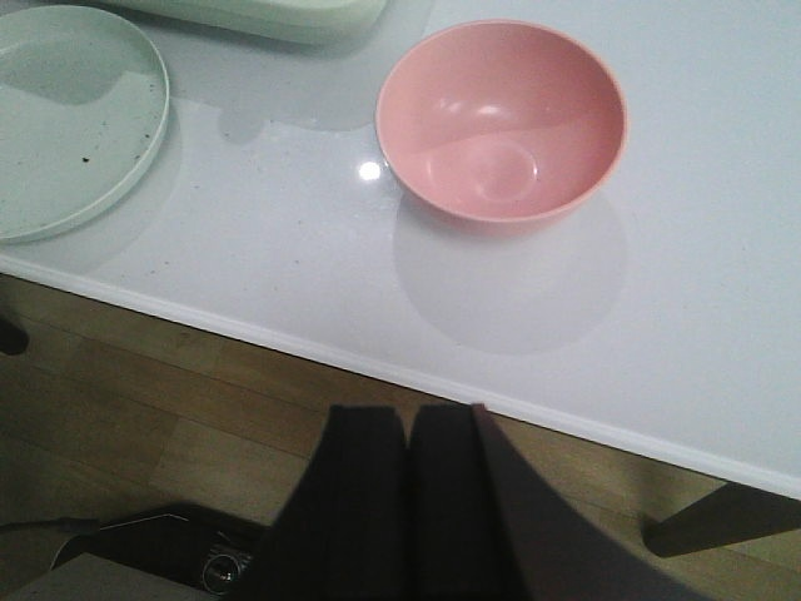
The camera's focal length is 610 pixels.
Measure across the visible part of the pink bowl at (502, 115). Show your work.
Actual span ≈ 13.3 cm
Edge pixels: (376, 121), (625, 121)
Span in the image = 625 - 376 = 249 px
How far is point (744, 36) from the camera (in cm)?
42.1
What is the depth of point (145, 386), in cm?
114.3
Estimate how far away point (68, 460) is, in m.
1.099
